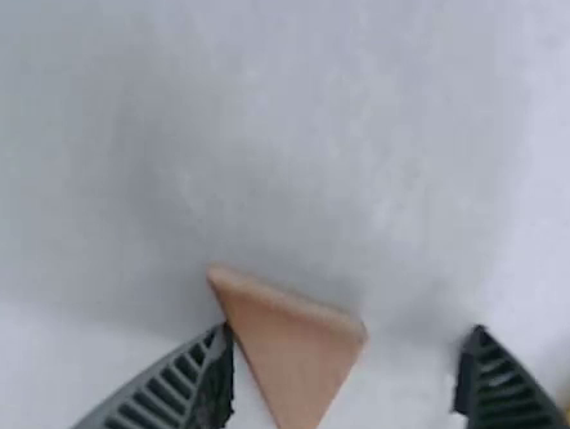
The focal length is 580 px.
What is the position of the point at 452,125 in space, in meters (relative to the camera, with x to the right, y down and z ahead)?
(0.030, -0.016, 0.107)

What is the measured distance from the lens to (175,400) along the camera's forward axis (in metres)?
0.098

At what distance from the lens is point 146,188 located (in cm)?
11.0

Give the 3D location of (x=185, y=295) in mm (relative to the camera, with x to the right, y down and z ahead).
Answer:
(-20, 17, 118)

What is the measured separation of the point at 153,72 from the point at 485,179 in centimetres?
6.4

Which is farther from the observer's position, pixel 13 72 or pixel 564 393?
pixel 564 393

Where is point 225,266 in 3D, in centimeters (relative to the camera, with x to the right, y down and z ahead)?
(-1.2, 1.0, 11.5)

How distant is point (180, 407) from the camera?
9.8 cm

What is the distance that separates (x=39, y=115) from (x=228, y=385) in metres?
0.062

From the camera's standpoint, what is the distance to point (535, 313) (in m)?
0.121

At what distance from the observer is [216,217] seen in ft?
0.367

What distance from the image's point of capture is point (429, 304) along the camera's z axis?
120mm

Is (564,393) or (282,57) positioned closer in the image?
(282,57)

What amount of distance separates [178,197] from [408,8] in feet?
0.172

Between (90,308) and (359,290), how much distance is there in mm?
55

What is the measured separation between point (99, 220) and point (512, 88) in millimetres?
80

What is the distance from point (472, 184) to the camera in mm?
111

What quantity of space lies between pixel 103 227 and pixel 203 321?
0.028 metres

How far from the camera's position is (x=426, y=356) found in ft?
0.406

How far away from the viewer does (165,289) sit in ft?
0.383
